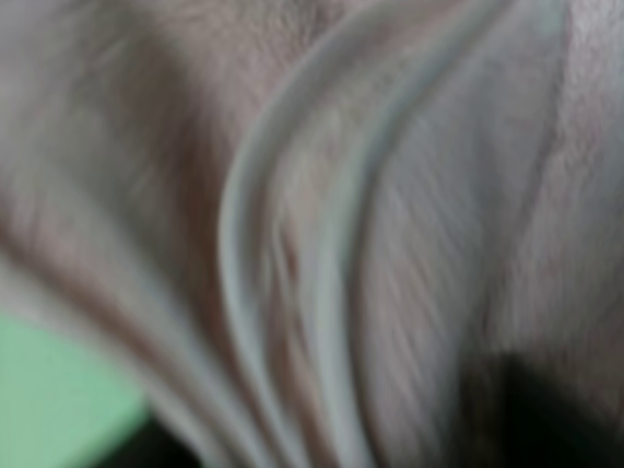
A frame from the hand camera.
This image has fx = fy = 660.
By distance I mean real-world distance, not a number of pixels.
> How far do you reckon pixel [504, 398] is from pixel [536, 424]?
14 mm.
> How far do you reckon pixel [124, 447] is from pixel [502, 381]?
62 mm.
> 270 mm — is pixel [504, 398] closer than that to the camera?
Yes.
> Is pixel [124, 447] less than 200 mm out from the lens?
Yes.
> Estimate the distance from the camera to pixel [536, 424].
96 mm.
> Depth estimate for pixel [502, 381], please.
114 mm.
